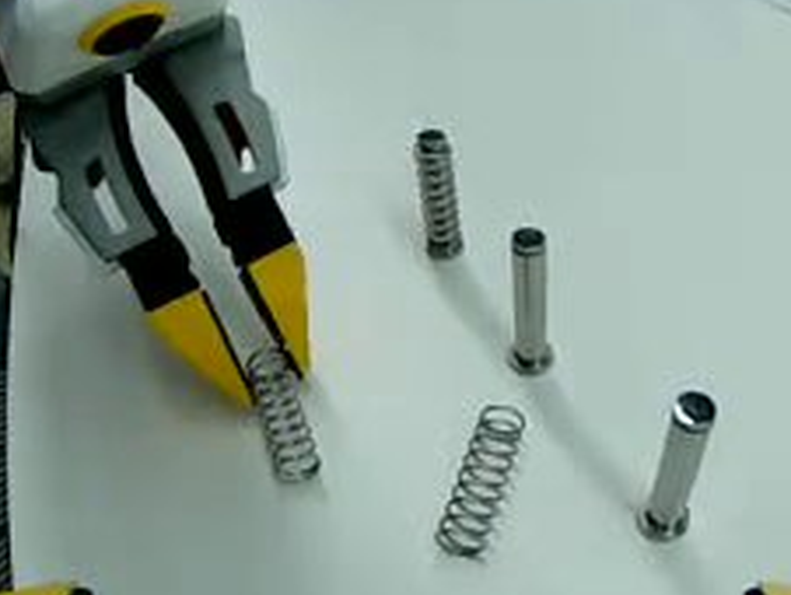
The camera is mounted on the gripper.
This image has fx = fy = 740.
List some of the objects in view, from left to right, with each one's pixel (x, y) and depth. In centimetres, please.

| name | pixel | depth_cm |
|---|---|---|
| silver metal pin | [530, 355] | 27.0 |
| silver metal pin | [666, 509] | 20.6 |

